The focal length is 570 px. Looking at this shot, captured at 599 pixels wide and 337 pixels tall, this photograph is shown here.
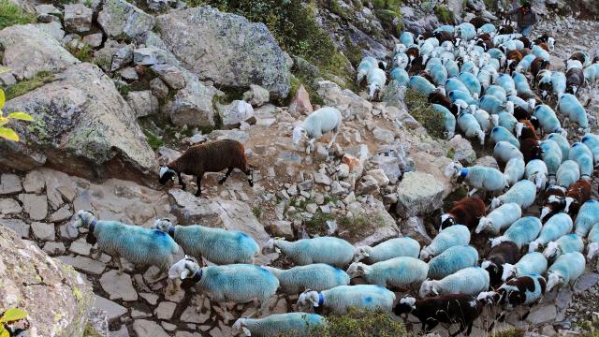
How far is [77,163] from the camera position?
7.39 meters

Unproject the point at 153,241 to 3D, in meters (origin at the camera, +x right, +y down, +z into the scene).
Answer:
(-1.70, 0.85, 6.67)

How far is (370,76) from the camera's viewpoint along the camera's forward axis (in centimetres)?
1302

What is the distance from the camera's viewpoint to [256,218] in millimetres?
8031

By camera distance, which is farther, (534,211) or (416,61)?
(416,61)

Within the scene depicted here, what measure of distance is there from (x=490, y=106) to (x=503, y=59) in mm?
3645

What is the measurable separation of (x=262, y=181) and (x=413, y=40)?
9.23 meters

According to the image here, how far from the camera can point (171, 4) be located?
11109 millimetres

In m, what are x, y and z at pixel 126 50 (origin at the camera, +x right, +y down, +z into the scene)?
(-2.80, -1.92, 9.31)

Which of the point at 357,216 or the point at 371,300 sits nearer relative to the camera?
the point at 371,300

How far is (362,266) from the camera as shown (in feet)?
24.9

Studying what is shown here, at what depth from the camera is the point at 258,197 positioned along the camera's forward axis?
8328 millimetres

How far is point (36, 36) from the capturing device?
8.31 m

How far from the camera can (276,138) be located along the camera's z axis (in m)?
9.36

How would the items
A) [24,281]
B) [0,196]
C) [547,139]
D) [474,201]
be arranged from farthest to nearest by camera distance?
[547,139] > [474,201] > [0,196] > [24,281]

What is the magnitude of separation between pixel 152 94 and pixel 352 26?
298 inches

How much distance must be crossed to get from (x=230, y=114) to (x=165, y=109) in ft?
3.48

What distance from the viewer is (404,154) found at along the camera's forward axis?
10.2m

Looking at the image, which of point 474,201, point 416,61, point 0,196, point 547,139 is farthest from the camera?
point 416,61

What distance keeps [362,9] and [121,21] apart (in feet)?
26.6

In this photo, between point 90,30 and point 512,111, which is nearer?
point 90,30

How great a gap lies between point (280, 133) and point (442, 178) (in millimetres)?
3118

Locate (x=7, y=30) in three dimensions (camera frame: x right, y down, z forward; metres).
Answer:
(-4.15, -1.97, 8.17)
